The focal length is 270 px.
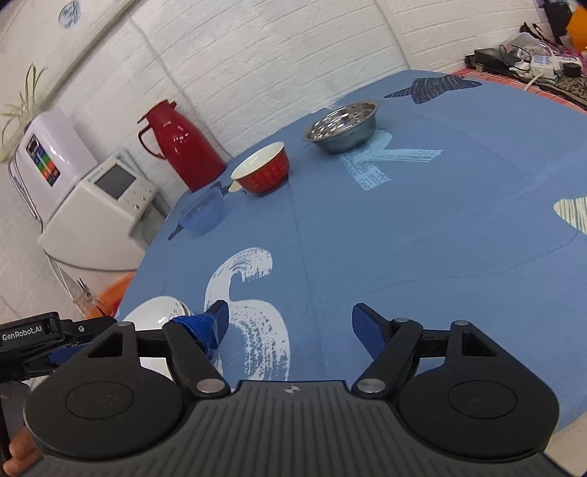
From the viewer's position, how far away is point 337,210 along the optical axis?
12.71 inches

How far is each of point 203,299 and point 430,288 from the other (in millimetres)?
266

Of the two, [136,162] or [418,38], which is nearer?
[418,38]

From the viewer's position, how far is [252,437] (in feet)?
0.134

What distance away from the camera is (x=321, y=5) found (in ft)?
1.951

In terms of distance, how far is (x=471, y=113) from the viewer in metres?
0.322

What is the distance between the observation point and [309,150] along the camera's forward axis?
52.4cm

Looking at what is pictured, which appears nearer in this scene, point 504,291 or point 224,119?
point 504,291

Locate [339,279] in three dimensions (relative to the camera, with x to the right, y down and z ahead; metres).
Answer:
(0.042, 0.036, 0.242)

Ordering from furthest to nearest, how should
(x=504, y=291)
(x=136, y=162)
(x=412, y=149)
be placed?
1. (x=136, y=162)
2. (x=412, y=149)
3. (x=504, y=291)

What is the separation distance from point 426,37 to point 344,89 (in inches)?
14.33

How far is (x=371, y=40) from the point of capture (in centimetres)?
66.3

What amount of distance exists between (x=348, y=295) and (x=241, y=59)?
2.540 ft

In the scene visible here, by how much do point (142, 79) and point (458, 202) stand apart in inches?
36.28

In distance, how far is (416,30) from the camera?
2.066 ft

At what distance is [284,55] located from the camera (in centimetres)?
68.9

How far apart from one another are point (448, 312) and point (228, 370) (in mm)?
192

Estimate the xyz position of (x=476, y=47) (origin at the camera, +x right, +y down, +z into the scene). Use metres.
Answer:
(0.669, -0.699, 0.638)

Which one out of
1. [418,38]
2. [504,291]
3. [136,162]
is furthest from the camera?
[136,162]

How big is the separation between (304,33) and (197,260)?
71.2cm

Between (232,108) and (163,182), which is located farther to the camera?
(163,182)

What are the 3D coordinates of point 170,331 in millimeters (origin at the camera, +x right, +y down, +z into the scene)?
(-42, 31, 83)

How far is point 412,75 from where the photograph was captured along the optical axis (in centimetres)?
61.9
